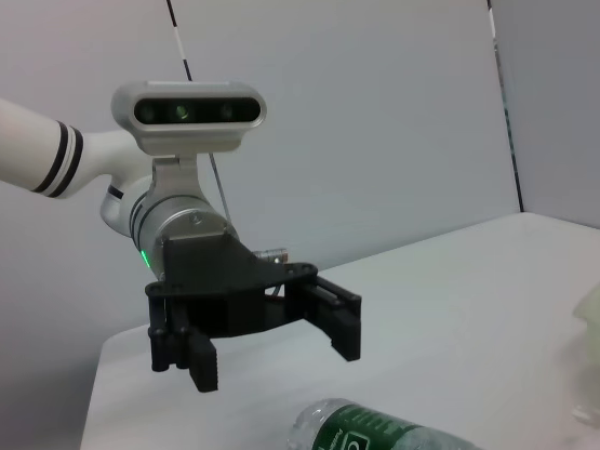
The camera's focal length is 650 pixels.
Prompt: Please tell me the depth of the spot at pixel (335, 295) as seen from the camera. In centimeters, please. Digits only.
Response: 35.1

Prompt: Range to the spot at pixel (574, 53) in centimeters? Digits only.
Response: 72.1

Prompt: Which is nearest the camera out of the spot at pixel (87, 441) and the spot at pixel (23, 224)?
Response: spot at pixel (87, 441)

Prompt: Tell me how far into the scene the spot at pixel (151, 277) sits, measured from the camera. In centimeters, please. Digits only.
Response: 84.5

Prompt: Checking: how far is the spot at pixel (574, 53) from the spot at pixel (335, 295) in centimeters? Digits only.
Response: 51.8

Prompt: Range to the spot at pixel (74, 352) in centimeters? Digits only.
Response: 84.5

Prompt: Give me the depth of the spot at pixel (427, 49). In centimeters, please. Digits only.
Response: 85.0

